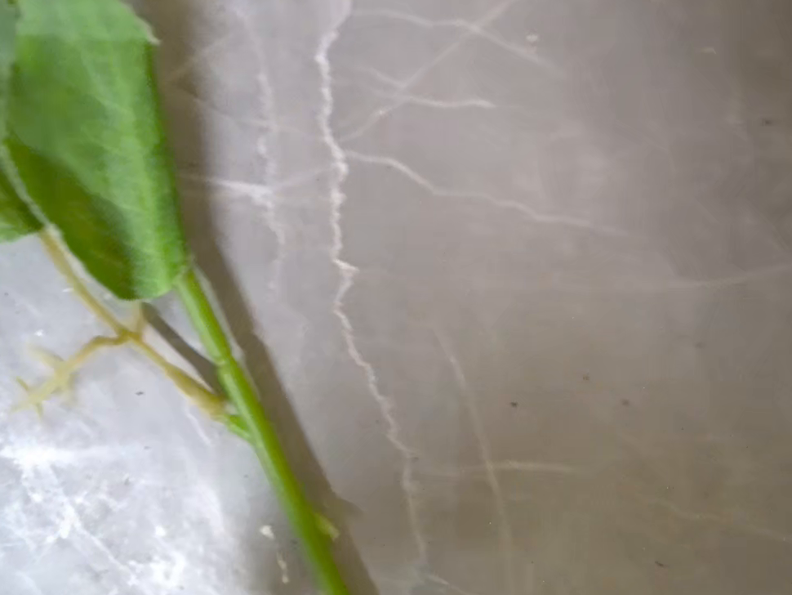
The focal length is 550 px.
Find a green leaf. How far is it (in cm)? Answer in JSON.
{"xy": [86, 131], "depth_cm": 9.7}
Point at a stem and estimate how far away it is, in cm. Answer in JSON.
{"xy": [239, 386], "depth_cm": 10.9}
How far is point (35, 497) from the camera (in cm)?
11.6
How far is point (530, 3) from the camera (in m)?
0.100
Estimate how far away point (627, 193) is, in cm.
10.1
